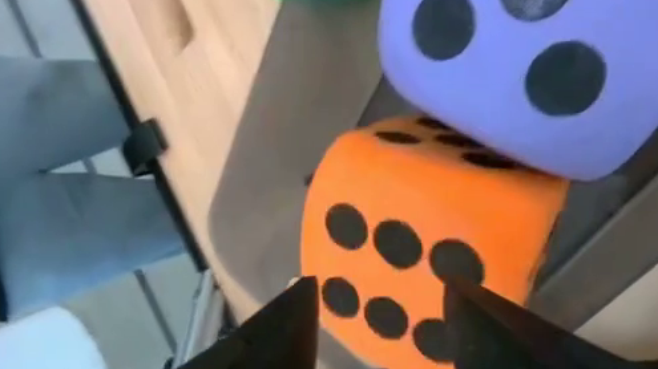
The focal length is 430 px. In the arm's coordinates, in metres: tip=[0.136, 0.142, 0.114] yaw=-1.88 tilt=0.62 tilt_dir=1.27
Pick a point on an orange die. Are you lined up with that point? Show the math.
Orange die: at (430, 248)
Where the gripper would land if lowered straight down: (427, 252)
Gap right in the picture ≈ 0.001 m
Gap up in the picture ≈ 0.001 m
Picture right, in the arm's axes = (cos(yaw), sin(yaw)) = (cos(-1.88), sin(-1.88)) = (-0.304, -0.953)
Picture up, in the arm's axes = (-sin(yaw), cos(yaw)) = (0.953, -0.304)
Move = gap right × picture right + gap up × picture up = 0.001 × (-0.304, -0.953) + 0.001 × (0.953, -0.304) = (0.001, -0.001) m
New position = tip + move = (0.136, 0.142) + (0.001, -0.001) = (0.137, 0.141) m
Length of the move = √(0.001² + (-0.001)²) = 0.001 m
Lined up (within 0.02 m)? 0.001 < 0.02, so yes
